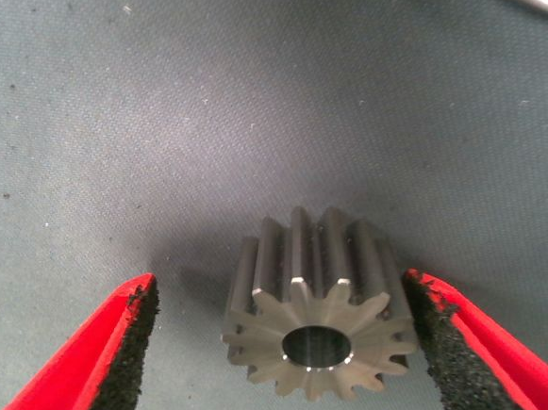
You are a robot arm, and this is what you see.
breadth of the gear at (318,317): 0.037 meters
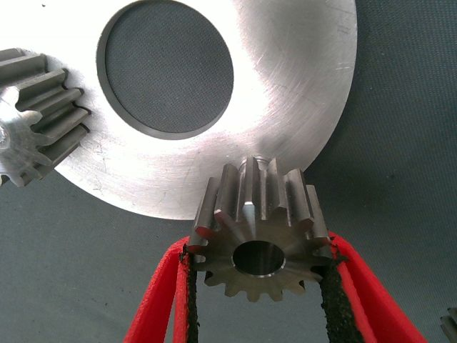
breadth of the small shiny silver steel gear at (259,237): 0.040 meters
